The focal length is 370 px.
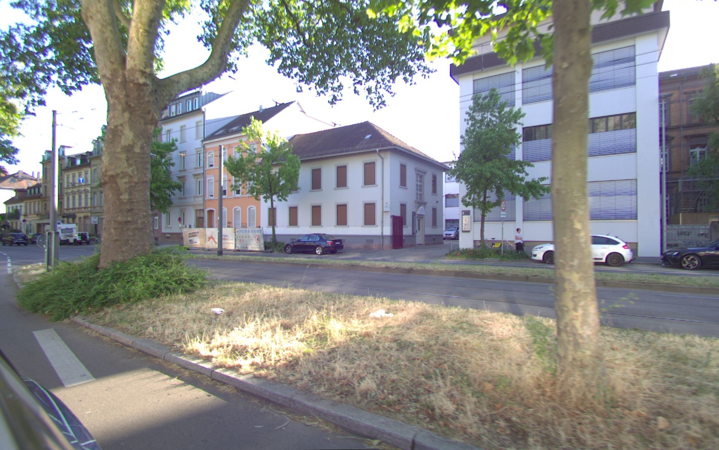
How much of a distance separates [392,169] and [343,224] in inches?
245

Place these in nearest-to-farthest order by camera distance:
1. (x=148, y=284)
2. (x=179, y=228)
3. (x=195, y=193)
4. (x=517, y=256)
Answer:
(x=148, y=284) → (x=517, y=256) → (x=179, y=228) → (x=195, y=193)

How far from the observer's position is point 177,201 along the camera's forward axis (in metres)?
46.0

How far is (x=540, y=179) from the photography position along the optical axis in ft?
67.8

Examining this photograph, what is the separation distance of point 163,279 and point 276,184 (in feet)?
75.5

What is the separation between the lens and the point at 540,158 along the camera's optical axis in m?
23.8

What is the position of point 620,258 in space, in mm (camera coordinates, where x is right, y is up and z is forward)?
(12151, -1562, 17048)

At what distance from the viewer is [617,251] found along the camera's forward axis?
672 inches

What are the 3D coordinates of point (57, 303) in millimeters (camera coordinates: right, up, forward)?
(-5236, -1372, 6591)

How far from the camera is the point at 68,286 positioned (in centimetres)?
712

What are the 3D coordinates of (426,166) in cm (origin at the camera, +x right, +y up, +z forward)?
(701, 535, 3590)

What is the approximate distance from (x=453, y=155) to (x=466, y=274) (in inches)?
444

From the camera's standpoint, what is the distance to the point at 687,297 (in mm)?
8545

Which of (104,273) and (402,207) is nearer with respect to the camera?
(104,273)

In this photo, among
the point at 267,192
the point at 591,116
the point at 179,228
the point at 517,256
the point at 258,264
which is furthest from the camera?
the point at 179,228

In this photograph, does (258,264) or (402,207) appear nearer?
(258,264)

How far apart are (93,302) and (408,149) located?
90.1ft

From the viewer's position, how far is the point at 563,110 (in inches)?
104

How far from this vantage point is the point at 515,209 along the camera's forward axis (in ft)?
80.1

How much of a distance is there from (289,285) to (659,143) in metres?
21.6

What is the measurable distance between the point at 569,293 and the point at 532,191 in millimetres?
12894

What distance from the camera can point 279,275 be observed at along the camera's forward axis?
1357 cm

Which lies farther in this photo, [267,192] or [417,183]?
[417,183]
